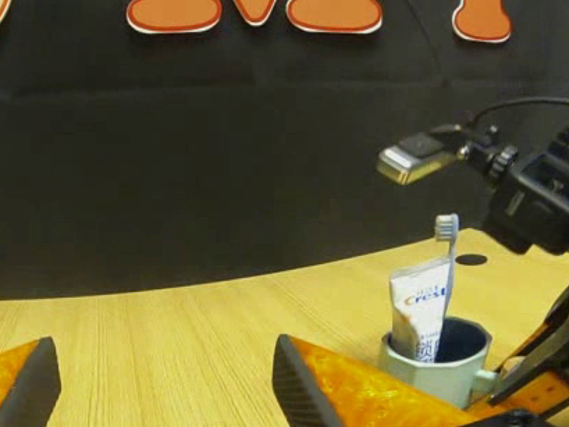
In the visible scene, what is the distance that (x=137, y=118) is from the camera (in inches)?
20.94

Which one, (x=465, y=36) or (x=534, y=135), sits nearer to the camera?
(x=465, y=36)

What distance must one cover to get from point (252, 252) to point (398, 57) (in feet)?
1.36

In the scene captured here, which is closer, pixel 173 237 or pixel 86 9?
pixel 86 9

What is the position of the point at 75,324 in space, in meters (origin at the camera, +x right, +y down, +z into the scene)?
(-0.271, 0.181, 0.540)

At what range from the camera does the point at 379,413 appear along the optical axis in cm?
10.4

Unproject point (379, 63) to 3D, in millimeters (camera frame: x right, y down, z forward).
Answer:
(157, -253, 646)

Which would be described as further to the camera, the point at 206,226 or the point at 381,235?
the point at 381,235

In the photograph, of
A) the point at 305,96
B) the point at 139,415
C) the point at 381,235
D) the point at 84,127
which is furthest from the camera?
the point at 381,235

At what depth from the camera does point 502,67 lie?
29.42 inches

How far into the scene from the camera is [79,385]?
0.42m

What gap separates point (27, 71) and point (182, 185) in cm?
27.1

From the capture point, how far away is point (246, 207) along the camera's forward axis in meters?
0.65

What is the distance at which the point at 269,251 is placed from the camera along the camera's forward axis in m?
0.70

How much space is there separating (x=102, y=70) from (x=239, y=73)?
0.603 feet

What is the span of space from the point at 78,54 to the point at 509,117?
787mm

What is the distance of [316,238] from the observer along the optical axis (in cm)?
72.4

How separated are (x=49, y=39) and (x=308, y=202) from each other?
1.497ft

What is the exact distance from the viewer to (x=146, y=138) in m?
0.55

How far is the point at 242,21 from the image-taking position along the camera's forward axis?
536 mm

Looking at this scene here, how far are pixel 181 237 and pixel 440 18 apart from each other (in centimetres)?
58.6

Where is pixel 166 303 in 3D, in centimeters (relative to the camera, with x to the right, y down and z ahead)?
(-16.9, 15.7, 63.7)

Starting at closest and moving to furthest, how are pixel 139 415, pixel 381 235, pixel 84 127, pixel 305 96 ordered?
pixel 139 415 → pixel 84 127 → pixel 305 96 → pixel 381 235
